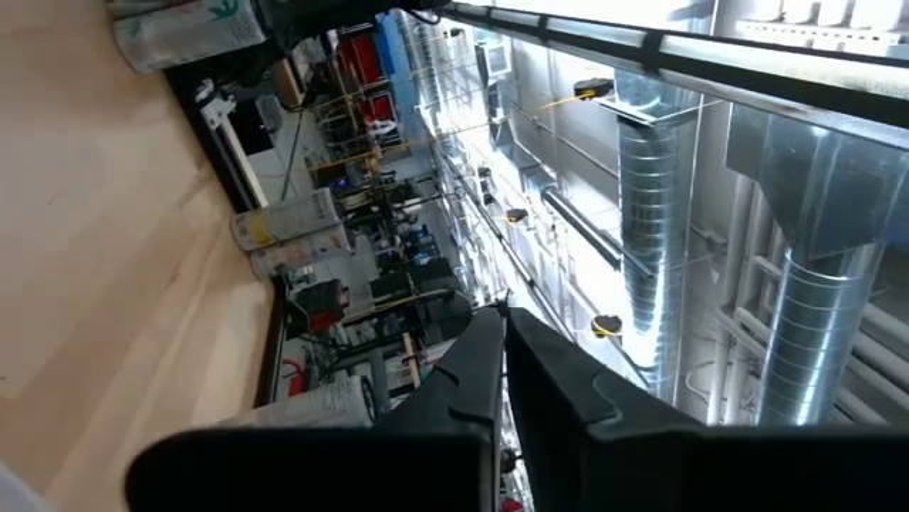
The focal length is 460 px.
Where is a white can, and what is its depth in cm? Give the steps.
Position in the image: (266, 226)
Opposite edges: (235, 236), (334, 205)
Size in the image = √((334 - 235)² + (236 - 205)²) = 104 px
Actual size ≈ 15.1 cm
Depth = focal length × actual size / size in the image = 460 × 15.1 / 104 = 66.8 cm
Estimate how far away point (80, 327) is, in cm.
33.0
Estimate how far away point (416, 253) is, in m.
4.773
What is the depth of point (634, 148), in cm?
300.0
